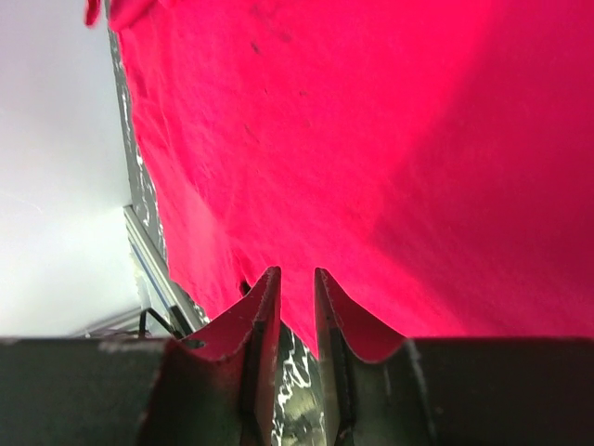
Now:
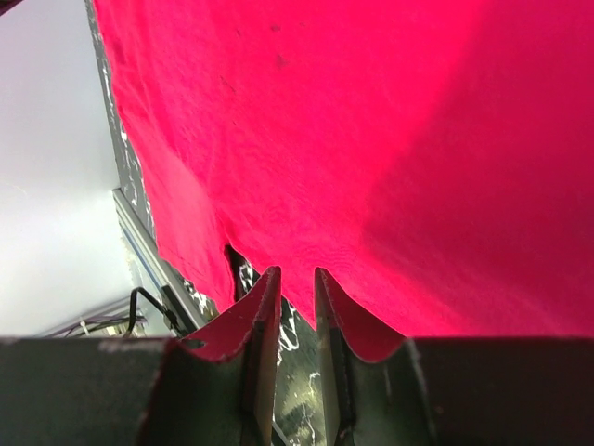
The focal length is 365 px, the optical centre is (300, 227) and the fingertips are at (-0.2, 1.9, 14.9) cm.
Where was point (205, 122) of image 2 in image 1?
[226, 164]
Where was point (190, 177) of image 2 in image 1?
[208, 211]
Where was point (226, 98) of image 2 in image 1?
[250, 146]
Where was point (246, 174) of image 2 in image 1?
[265, 218]
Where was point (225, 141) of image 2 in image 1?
[246, 185]
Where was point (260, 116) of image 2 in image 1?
[283, 168]
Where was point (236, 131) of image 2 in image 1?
[257, 178]
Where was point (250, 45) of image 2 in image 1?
[277, 105]
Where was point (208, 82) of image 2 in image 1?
[232, 128]
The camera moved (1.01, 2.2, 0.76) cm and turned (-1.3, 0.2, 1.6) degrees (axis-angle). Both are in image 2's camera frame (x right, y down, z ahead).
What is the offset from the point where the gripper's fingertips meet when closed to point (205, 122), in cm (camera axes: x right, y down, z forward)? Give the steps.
Same point in image 1: (226, 164)
Lens distortion: small
With the camera's turn undone = (226, 164) rotated by (1.3, -0.2, -1.6) degrees = (223, 158)
Disparity in y = 158 - 122 = 36 px
Pixels from centre = 158 - 227 = -69 px
Depth = (focal length × move down - pixels from centre × move ahead) / disparity = (365 × 2.2 - (-69) × 0.76) / 36 = (803 - (-52.44)) / 36 = 855.44 / 36 = 23.8 cm
Right of the camera = (x - centre x) × depth / focal length = (205 - 300) × 23.8 / 365 = -6.2 cm
Down from the camera = (y - centre y) × depth / focal length = (122 - 227) × 23.8 / 365 = -6.8 cm
Offset = (right, down, depth) - fingertips = (-6.2, -6.8, 23.8) - (-0.2, 1.9, 14.9) = (-6.0, -8.7, 8.9) cm
Between the fingers? no
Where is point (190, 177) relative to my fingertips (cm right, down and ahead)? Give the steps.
Same point in image 1: (208, 211)
Lens distortion: small
With the camera's turn undone = (208, 211) rotated by (1.3, -0.2, -1.6) degrees = (206, 205)
Disparity in y = 205 - 177 = 28 px
Pixels from centre = 205 - 227 = -22 px
Depth = (focal length × move down - pixels from centre × move ahead) / disparity = (365 × 2.2 - (-22) × 0.76) / 28 = (803 - (-16.72)) / 28 = 819.72 / 28 = 29.3 cm
Right of the camera = (x - centre x) × depth / focal length = (190 - 300) × 29.3 / 365 = -8.8 cm
Down from the camera = (y - centre y) × depth / focal length = (177 - 227) × 29.3 / 365 = -4.0 cm
Offset = (right, down, depth) - fingertips = (-8.8, -4.0, 29.3) - (-0.2, 1.9, 14.9) = (-8.6, -5.9, 14.4) cm
Between the fingers? no
